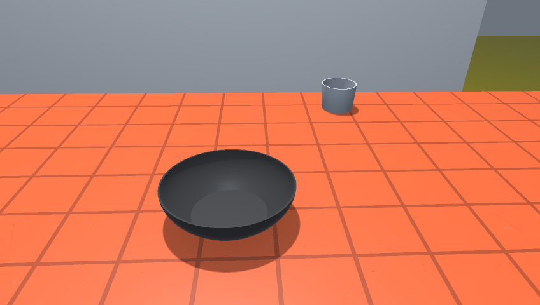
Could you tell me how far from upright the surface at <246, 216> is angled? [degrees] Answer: 90
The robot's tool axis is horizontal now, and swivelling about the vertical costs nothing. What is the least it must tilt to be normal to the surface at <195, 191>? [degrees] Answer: 50
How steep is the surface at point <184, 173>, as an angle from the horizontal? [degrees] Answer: 63
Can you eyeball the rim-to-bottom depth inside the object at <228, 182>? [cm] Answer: 3
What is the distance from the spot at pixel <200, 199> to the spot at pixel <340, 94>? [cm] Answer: 23
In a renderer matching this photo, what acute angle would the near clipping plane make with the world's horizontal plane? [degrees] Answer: 60
